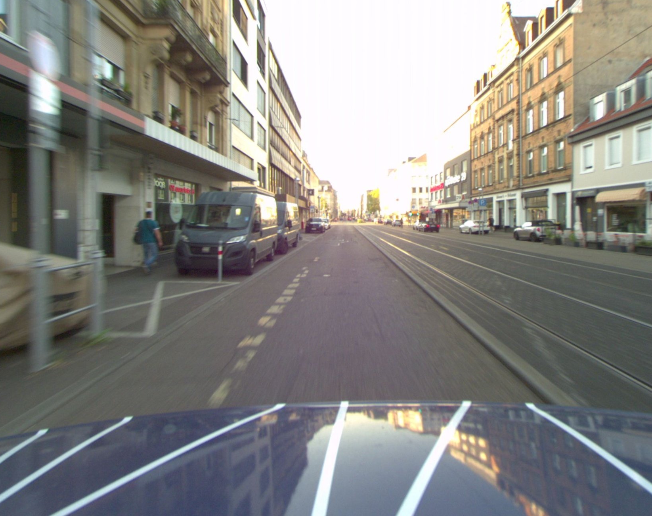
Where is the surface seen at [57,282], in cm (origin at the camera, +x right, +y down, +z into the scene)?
(-293, 24, 404)

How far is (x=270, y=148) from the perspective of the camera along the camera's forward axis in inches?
1231

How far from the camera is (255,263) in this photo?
10955 mm

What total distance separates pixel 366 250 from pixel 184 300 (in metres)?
11.9

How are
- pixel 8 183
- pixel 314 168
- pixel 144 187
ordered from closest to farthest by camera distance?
pixel 8 183
pixel 144 187
pixel 314 168

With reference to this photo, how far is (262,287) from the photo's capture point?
925 cm

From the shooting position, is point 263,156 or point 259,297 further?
point 263,156

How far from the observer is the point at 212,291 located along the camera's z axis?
863 cm

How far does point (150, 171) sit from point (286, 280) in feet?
20.3

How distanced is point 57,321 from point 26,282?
753 mm

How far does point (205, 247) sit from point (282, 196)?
22876 millimetres

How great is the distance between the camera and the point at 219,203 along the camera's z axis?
10781mm

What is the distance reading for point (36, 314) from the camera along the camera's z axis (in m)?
3.88

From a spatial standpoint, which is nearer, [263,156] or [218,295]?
[218,295]

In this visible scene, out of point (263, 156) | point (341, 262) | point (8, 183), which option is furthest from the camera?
point (263, 156)

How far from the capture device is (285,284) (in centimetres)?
958

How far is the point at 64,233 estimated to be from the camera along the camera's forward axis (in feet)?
27.7

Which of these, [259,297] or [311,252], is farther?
[311,252]

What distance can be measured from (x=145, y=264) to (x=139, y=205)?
2451 millimetres

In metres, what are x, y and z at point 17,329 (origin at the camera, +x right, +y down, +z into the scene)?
(-3.28, 0.72, 4.01)

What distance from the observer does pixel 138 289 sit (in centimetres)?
892

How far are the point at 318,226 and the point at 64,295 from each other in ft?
114

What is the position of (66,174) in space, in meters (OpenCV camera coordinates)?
(-6.09, -1.96, 8.41)
